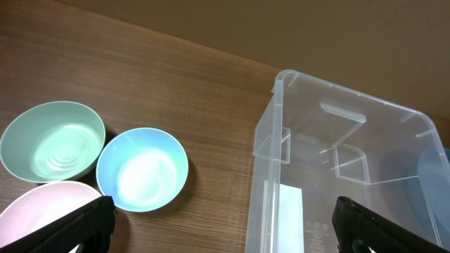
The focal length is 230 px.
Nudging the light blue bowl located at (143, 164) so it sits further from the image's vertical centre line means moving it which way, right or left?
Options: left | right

left

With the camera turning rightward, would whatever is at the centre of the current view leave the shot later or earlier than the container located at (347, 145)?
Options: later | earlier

earlier

